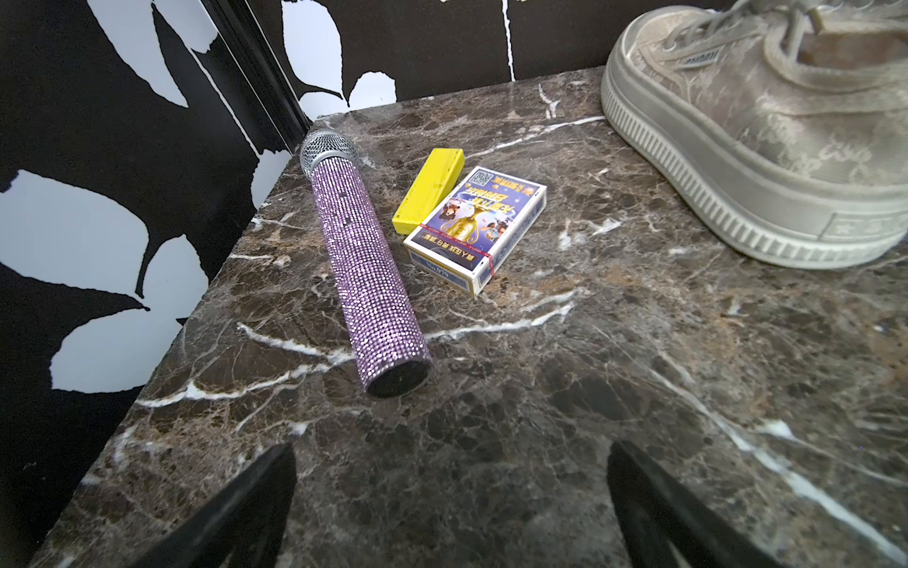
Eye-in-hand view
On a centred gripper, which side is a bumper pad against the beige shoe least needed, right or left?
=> left
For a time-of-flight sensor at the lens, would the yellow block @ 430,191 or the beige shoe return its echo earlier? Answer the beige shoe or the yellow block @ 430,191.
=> the beige shoe
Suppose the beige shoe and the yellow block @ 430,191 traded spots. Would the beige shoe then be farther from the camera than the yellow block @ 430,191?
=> yes
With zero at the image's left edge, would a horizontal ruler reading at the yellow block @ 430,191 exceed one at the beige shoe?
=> no
